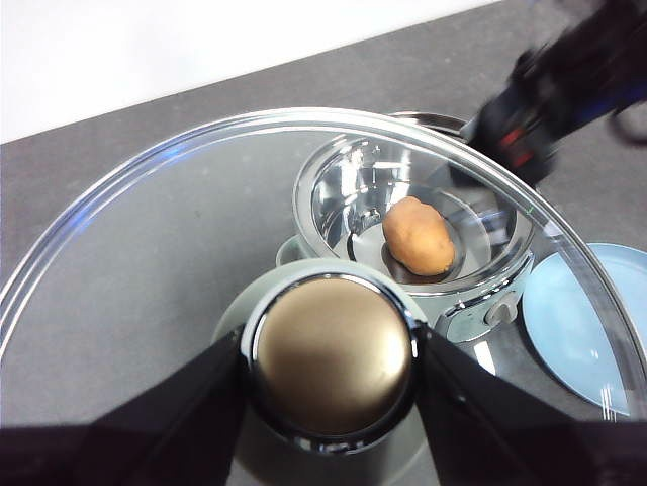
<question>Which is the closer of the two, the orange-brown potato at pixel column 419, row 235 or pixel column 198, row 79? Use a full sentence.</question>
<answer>Comparing the orange-brown potato at pixel column 419, row 235 with pixel column 198, row 79, the nearer to the camera is the orange-brown potato at pixel column 419, row 235.</answer>
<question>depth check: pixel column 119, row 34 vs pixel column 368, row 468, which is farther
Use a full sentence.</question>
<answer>Between pixel column 368, row 468 and pixel column 119, row 34, the one that lies farther from the camera is pixel column 119, row 34.</answer>
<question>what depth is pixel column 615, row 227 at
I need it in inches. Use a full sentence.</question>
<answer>In camera coordinates, pixel column 615, row 227 has a depth of 22.9 inches.</answer>
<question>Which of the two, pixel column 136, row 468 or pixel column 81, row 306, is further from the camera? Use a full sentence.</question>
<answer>Between pixel column 81, row 306 and pixel column 136, row 468, the one that lies farther from the camera is pixel column 81, row 306.</answer>
